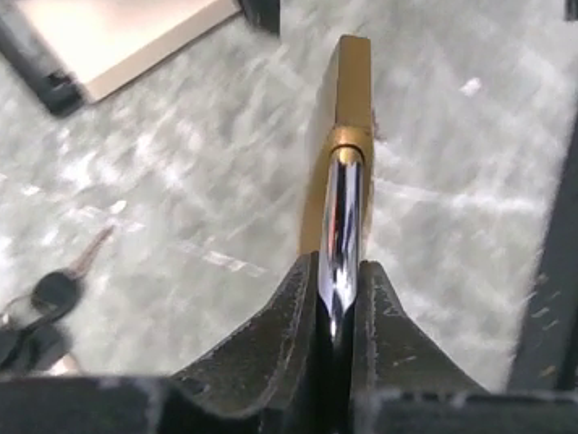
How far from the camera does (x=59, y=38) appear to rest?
42.2cm

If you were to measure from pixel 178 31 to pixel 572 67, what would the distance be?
0.271 m

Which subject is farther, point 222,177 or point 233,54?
point 233,54

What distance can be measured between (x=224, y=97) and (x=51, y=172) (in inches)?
4.65

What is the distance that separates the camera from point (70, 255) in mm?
398

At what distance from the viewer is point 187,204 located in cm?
40.4

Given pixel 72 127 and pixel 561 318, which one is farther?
pixel 72 127

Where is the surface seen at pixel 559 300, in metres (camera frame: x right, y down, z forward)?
(0.164, 0.051, 0.369)

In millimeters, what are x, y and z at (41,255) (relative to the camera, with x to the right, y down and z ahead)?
(-146, 22, 400)

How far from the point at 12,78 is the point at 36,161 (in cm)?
6.7

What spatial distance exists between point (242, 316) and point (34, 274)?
0.126m

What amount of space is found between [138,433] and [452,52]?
0.434 meters

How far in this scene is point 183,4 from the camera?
0.426 m

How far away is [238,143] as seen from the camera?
418mm

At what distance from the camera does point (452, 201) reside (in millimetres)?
392

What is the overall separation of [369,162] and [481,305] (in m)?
0.253

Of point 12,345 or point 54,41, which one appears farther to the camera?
point 54,41

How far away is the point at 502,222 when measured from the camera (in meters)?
0.385

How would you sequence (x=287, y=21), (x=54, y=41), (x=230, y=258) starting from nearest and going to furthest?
(x=230, y=258), (x=54, y=41), (x=287, y=21)

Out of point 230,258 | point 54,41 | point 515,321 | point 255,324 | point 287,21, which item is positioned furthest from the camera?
point 287,21

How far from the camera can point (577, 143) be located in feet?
1.315

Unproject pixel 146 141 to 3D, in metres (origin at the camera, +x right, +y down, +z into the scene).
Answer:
(-0.091, -0.049, 0.423)

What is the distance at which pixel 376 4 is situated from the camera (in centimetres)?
45.1
